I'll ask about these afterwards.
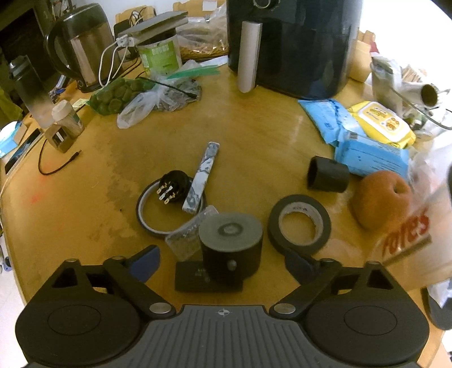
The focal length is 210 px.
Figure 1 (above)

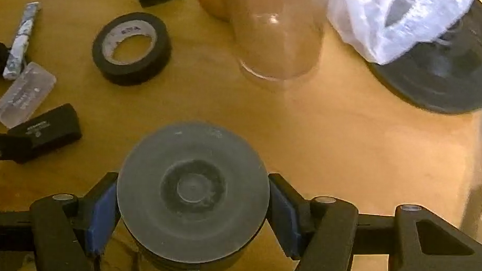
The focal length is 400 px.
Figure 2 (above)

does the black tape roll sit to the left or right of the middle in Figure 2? Left.
